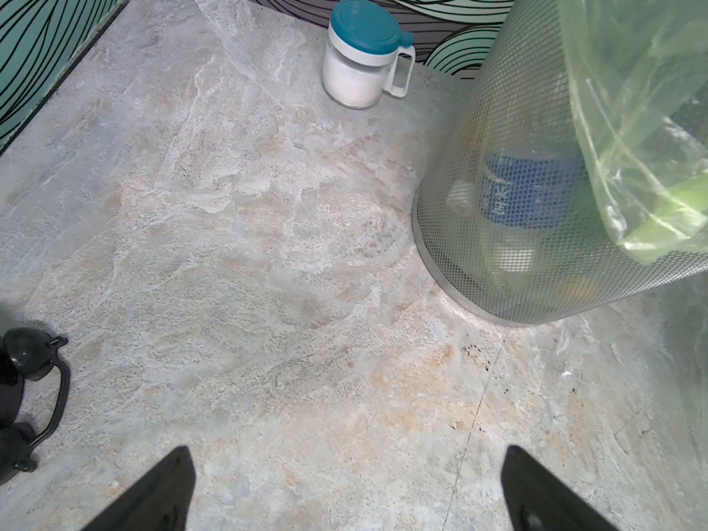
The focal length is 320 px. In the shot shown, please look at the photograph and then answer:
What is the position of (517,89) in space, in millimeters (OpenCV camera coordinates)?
(105, -106, 214)

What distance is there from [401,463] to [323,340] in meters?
0.114

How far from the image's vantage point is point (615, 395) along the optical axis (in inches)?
13.67

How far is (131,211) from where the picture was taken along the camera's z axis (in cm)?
29.9

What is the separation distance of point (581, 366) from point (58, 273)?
0.504 metres

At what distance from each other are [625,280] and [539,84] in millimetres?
141

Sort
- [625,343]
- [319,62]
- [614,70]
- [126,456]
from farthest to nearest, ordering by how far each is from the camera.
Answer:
1. [319,62]
2. [625,343]
3. [126,456]
4. [614,70]

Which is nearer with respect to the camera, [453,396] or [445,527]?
[445,527]

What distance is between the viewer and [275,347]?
0.279m

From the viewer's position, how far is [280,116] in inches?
15.60

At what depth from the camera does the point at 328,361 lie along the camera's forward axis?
28.6 centimetres

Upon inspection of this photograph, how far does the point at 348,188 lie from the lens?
374 millimetres

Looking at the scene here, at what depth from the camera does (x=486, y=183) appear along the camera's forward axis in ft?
0.839

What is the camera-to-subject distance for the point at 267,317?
0.947 ft

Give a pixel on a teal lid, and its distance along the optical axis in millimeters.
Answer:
[363,51], 370 millimeters

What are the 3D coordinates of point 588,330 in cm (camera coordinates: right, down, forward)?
(26.8, 6.9, 37.5)

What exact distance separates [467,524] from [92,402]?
0.301m

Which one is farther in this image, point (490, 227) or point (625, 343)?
point (625, 343)
